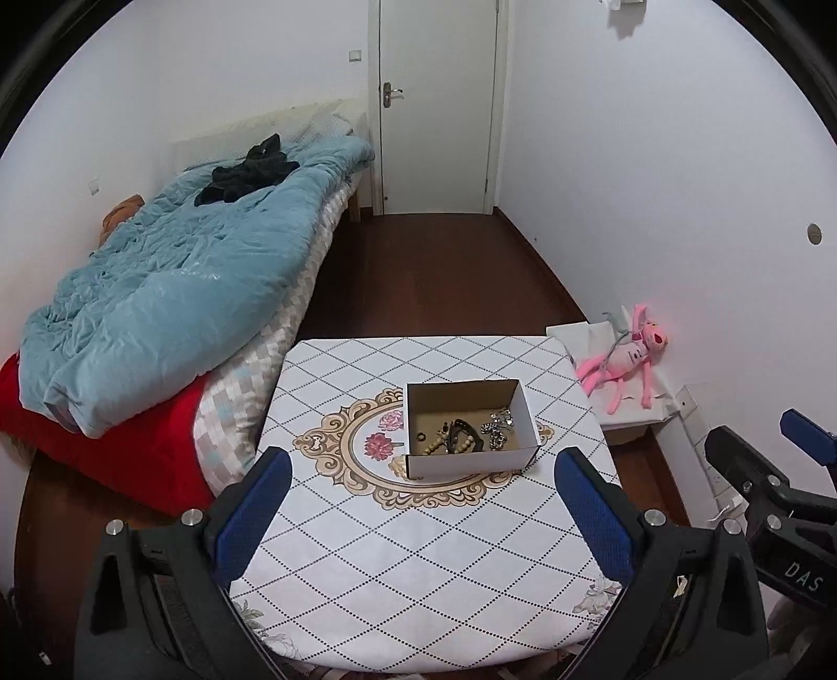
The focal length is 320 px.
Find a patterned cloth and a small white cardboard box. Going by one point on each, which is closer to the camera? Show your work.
Patterned cloth: pixel (373, 570), depth ≈ 33.4 cm
Small white cardboard box: pixel (431, 405), depth ≈ 49.8 cm
Depths: 33.4 < 49.8
Closer to the camera: patterned cloth
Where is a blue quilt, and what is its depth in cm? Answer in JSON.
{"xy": [184, 282], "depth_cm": 48.3}
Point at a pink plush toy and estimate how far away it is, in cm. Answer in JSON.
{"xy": [646, 343], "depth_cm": 81.2}
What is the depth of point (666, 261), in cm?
74.6
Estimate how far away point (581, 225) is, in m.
1.213
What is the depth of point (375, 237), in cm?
199.2
